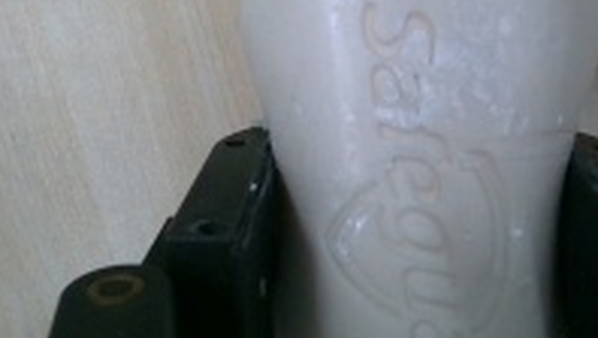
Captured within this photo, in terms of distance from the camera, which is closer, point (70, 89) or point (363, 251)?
point (363, 251)

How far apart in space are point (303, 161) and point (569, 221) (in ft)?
0.11

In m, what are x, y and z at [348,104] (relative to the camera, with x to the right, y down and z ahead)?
(0.005, -0.007, 0.067)

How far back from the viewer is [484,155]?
66 millimetres

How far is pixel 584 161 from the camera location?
77mm

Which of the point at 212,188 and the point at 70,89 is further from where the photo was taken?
the point at 70,89

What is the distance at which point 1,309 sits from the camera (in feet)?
0.56

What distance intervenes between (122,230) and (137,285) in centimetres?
10.5

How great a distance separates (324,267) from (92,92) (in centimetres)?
11.4

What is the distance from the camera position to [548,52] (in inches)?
2.60

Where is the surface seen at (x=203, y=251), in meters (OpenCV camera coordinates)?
(-0.009, 0.008, 0.067)

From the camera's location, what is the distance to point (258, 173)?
8.0 cm

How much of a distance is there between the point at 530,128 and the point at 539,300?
2.0cm

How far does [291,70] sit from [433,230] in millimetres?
23

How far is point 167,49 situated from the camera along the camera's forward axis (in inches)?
6.53

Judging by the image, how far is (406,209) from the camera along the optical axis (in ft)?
0.22

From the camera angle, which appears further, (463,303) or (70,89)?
(70,89)

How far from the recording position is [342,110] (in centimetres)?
6.8

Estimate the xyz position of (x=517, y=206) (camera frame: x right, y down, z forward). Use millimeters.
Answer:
(23, 4, 68)

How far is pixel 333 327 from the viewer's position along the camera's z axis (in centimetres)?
7.1
